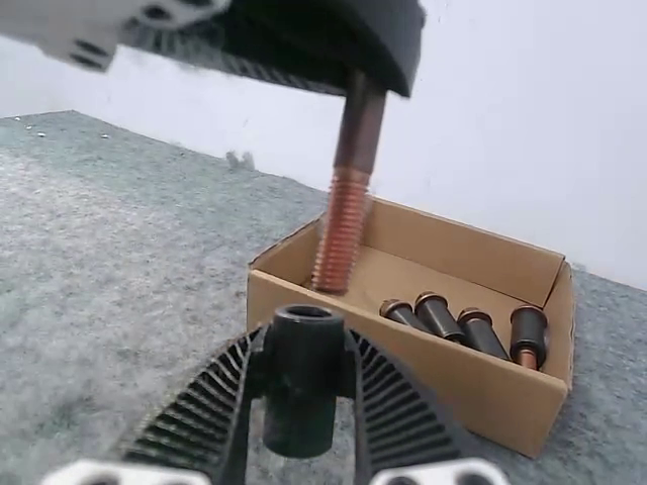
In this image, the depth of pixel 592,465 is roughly 218 mm.
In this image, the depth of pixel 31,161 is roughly 488 mm.
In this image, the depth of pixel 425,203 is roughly 459 mm.
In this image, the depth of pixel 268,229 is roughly 400 mm.
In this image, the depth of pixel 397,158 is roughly 454 mm.
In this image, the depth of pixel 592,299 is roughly 358 mm.
